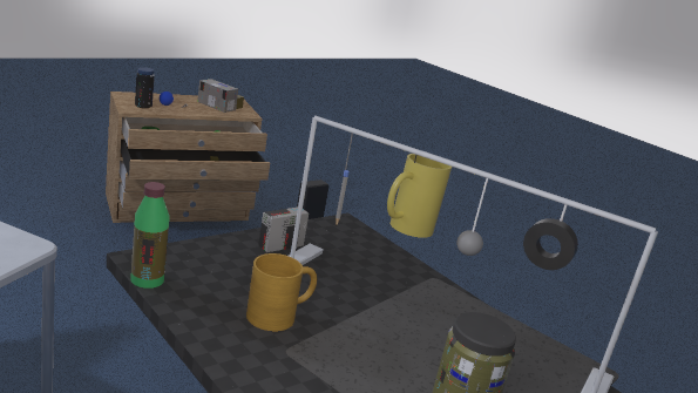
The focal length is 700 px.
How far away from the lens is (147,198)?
3.366 feet

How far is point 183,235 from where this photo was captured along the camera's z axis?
9.061 feet

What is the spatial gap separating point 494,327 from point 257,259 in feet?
1.17

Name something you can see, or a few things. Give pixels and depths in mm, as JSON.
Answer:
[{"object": "box", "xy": [282, 229], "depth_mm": 1246}, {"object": "mug", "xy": [418, 196], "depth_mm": 1057}, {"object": "jar", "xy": [472, 374], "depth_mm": 849}]

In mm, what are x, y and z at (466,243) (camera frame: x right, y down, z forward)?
(166, 67, 1020)

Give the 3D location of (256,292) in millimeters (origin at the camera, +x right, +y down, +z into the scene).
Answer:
(-135, 139, 1012)

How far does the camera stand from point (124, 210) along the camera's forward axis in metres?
2.63

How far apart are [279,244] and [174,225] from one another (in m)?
1.67

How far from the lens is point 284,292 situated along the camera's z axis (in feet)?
3.29

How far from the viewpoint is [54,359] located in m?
1.93

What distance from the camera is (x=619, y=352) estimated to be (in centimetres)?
255.4

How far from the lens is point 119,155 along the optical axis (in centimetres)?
264.6

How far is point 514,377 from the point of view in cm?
103.3

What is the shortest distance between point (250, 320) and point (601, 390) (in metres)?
0.51

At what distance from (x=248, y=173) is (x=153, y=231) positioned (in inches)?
64.15
